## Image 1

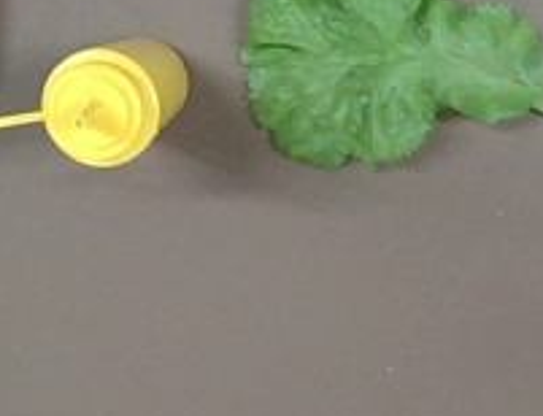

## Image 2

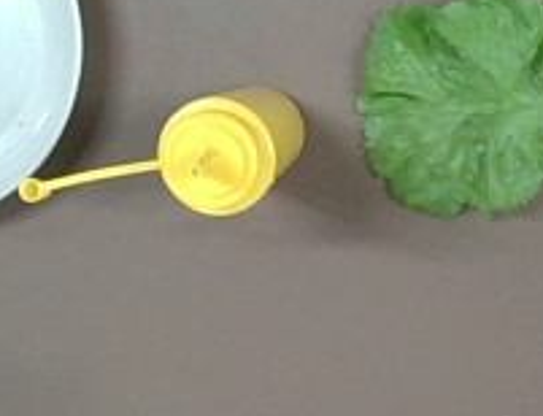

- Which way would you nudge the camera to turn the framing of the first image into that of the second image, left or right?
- Left
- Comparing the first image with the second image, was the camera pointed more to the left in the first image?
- No
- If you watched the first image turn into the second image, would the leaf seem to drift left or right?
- Right
